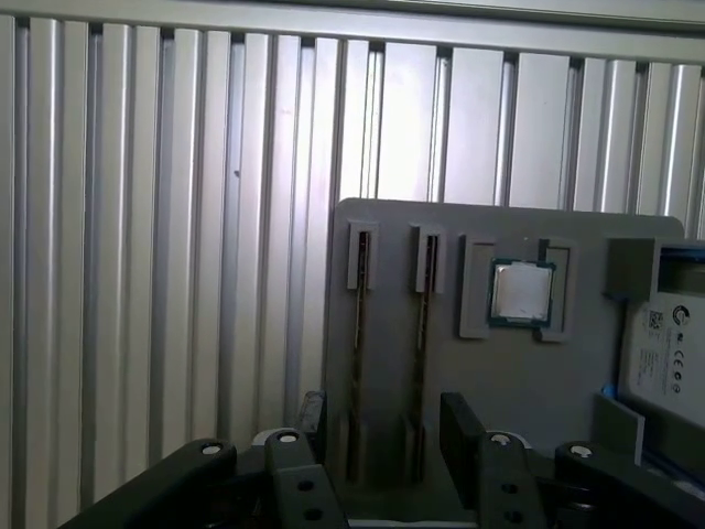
The square silver processor chip is the goal: which vertical direction on screen gets the grey plastic holder tray seen at (530,382) there? Answer: up
if the fingers only open to 10 mm, is the square silver processor chip too wide for them? Yes or no? Answer: Yes.
